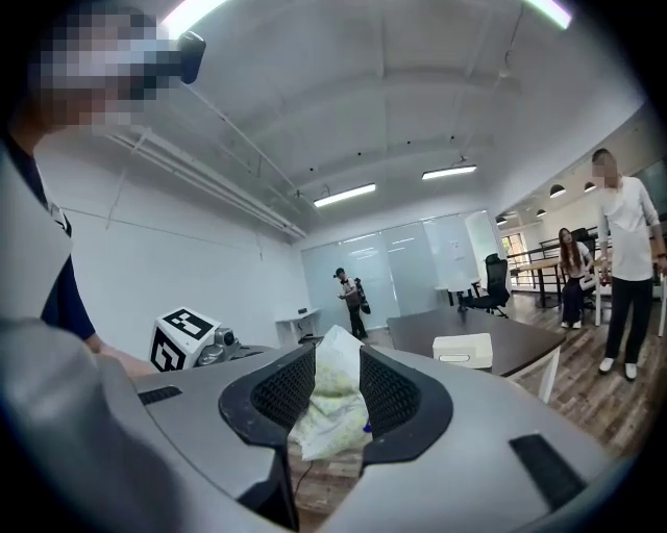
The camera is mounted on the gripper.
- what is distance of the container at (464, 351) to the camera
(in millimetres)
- 480 mm
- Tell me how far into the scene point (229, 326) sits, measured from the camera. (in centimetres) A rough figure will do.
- 194 cm
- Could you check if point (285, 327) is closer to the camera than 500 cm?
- Yep
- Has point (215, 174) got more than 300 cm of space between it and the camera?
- Nope
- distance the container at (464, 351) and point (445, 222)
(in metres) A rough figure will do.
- 3.97 m
